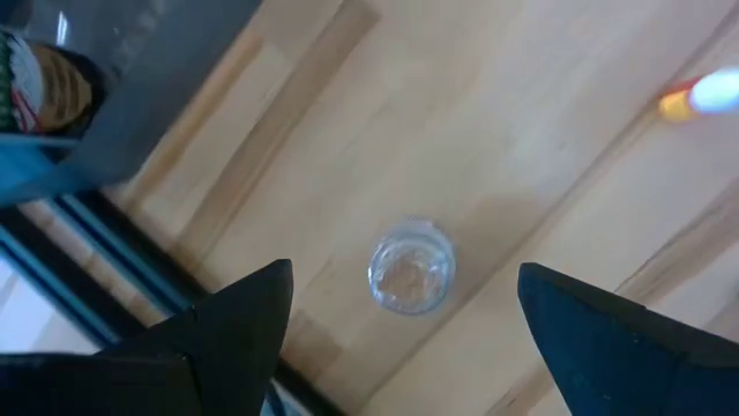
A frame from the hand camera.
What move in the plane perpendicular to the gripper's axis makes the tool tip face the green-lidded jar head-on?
18.3 cm to the left; 5.1 cm up.
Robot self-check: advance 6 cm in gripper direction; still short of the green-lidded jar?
Yes.
